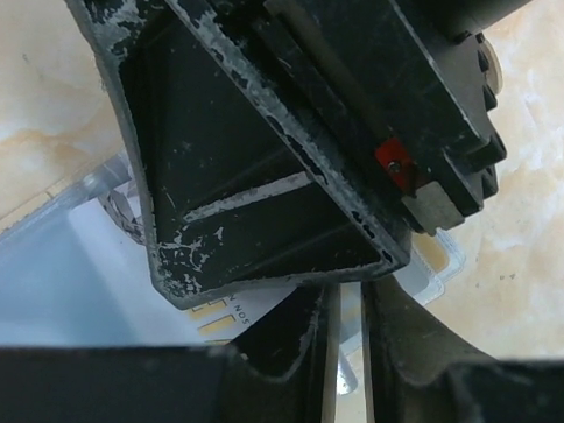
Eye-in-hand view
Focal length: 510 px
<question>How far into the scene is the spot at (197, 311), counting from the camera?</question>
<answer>Seen from the camera, the spot at (197, 311) lies at a depth of 0.156 m.</answer>
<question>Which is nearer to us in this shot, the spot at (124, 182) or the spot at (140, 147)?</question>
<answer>Between the spot at (140, 147) and the spot at (124, 182), the nearer to the camera turns out to be the spot at (140, 147).</answer>
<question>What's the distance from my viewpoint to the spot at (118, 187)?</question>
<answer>Measured from the camera, the spot at (118, 187) is 0.149 m away.</answer>
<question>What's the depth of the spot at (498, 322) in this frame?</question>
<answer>From the viewpoint of this photo, the spot at (498, 322) is 0.200 m away.</answer>
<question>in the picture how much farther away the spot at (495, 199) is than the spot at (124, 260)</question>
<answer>In this image, the spot at (495, 199) is behind the spot at (124, 260) by roughly 0.050 m.</answer>
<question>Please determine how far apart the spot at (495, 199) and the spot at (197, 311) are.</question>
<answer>The spot at (495, 199) and the spot at (197, 311) sit about 0.129 m from each other.</answer>
